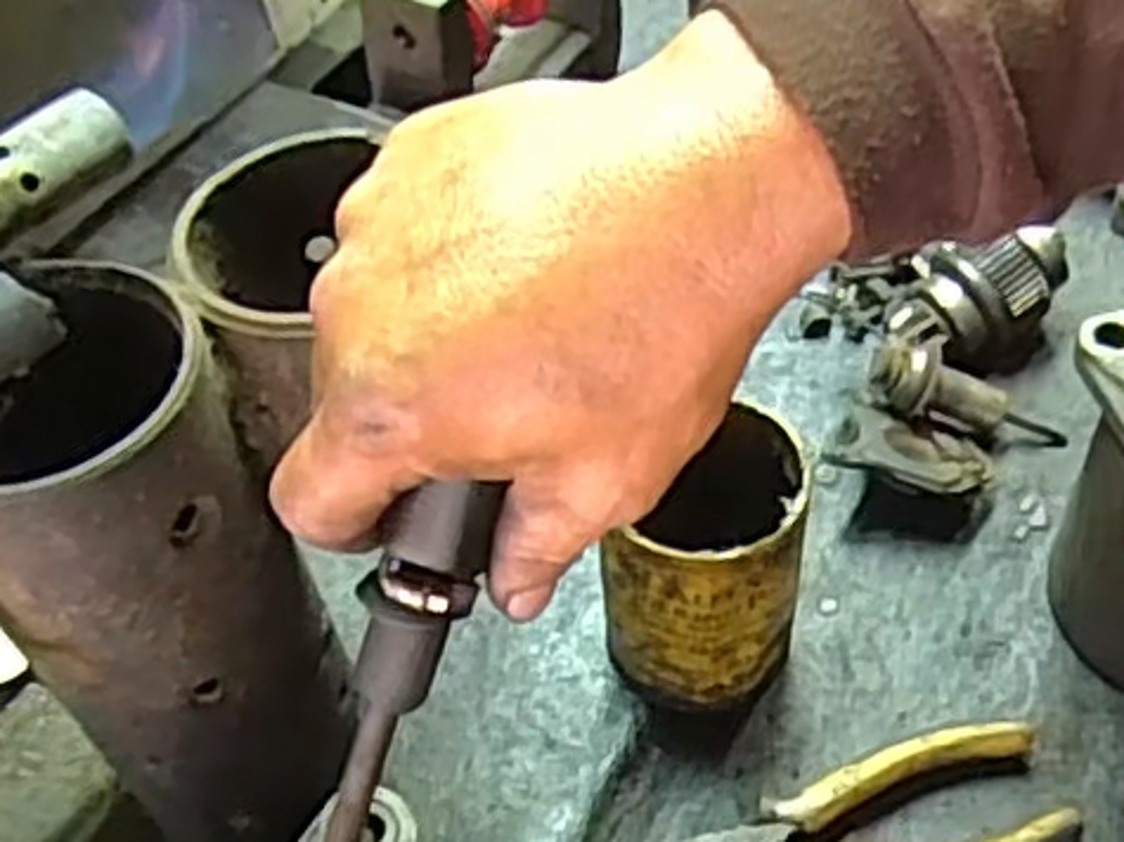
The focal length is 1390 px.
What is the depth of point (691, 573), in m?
0.498
